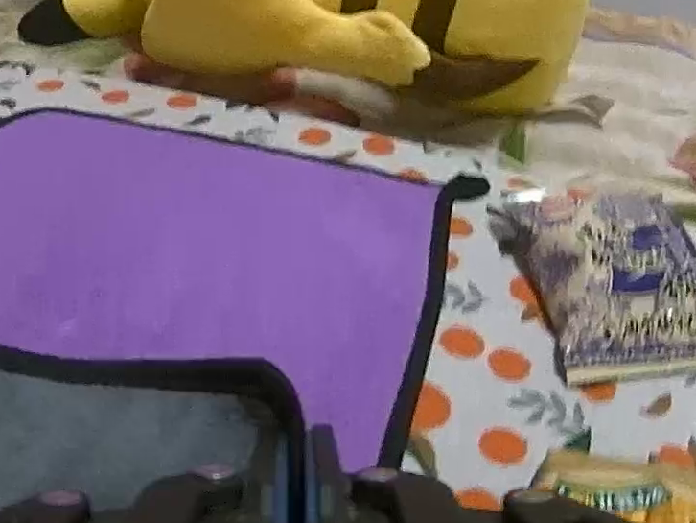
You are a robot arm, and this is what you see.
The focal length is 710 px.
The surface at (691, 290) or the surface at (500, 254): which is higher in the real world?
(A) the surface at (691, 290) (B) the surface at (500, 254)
(A) the surface at (691, 290)
